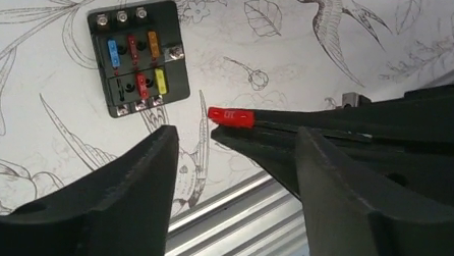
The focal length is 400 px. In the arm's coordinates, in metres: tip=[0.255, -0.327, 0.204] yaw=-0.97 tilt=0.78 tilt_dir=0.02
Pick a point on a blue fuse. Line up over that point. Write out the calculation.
Blue fuse: pixel (112, 44)
Where the gripper would land: (121, 59)
Error right in the image: about -0.007 m
Error up in the image: about 0.012 m
Image right, in the arm's axes = (cos(yaw), sin(yaw)) = (cos(-0.97), sin(-0.97)) = (0.565, -0.825)
Image up, in the arm's axes = (-sin(yaw), cos(yaw)) = (0.825, 0.565)
Move = error right * image right + error up * image up = -0.007 * (0.565, -0.825) + 0.012 * (0.825, 0.565) = (0.006, 0.013) m
Target = tip + move = (0.255, -0.327) + (0.006, 0.013) = (0.261, -0.314) m
Length of the move = sqrt(0.006^2 + 0.013^2) = 0.014 m
Lined up before the move (within 0.02 m)? 0.014 < 0.02, so yes
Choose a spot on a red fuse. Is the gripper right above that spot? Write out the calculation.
Red fuse: pixel (142, 85)
Where the gripper would land: (121, 59)
Error right in the image: about 0.012 m
Error up in the image: about -0.021 m
Image right, in the arm's axes = (cos(yaw), sin(yaw)) = (cos(-0.97), sin(-0.97)) = (0.565, -0.825)
Image up, in the arm's axes = (-sin(yaw), cos(yaw)) = (0.825, 0.565)
Move = error right * image right + error up * image up = 0.012 * (0.565, -0.825) + (-0.021) * (0.825, 0.565) = (-0.011, -0.022) m
Target = tip + move = (0.255, -0.327) + (-0.011, -0.022) = (0.244, -0.349) m
Length of the move = sqrt((-0.011)^2 + (-0.022)^2) = 0.025 m
Lined up (within 0.02 m)? 0.025 >= 0.02, so no
